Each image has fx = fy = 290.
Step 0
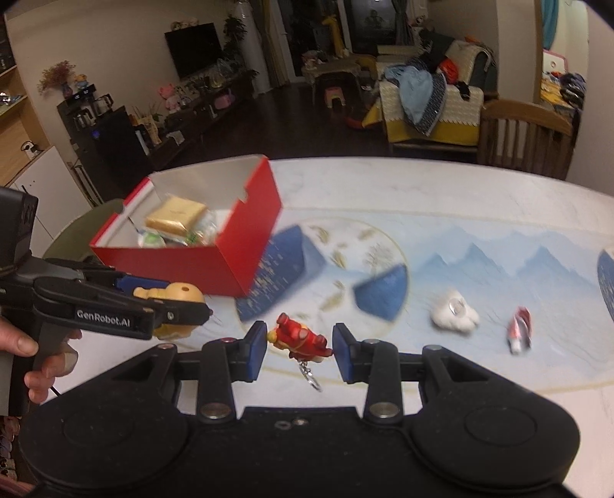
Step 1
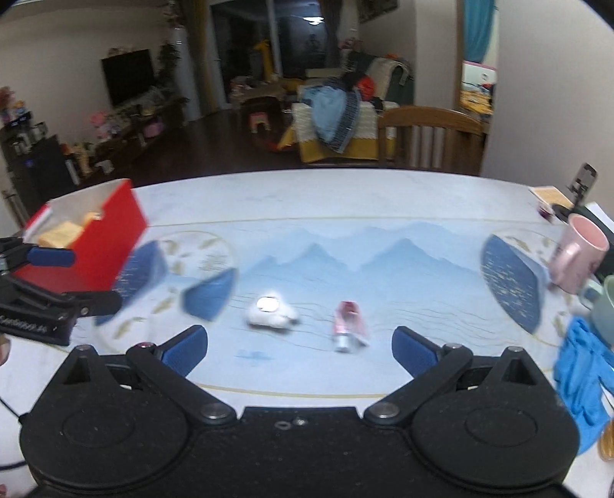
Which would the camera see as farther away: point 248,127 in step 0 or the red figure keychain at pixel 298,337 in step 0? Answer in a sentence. Between point 248,127 in step 0 and the red figure keychain at pixel 298,337 in step 0, the greater distance from the camera belongs to point 248,127 in step 0.
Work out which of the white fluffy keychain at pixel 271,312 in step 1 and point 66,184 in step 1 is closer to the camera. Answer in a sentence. Between the white fluffy keychain at pixel 271,312 in step 1 and point 66,184 in step 1, the one that comes first in depth is the white fluffy keychain at pixel 271,312 in step 1.
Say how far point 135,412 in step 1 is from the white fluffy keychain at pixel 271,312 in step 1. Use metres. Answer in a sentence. The vector from point 135,412 in step 1 to the white fluffy keychain at pixel 271,312 in step 1 has a length of 0.26 meters.
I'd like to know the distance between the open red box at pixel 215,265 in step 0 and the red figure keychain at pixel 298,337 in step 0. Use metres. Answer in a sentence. The real-world distance between the open red box at pixel 215,265 in step 0 and the red figure keychain at pixel 298,337 in step 0 is approximately 0.24 meters.
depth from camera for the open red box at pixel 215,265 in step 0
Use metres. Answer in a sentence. Along the camera's viewing axis, the open red box at pixel 215,265 in step 0 is 0.35 meters out.
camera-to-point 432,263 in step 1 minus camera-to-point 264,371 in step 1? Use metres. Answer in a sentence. From the camera, point 432,263 in step 1 is more distant than point 264,371 in step 1 by 0.09 meters.
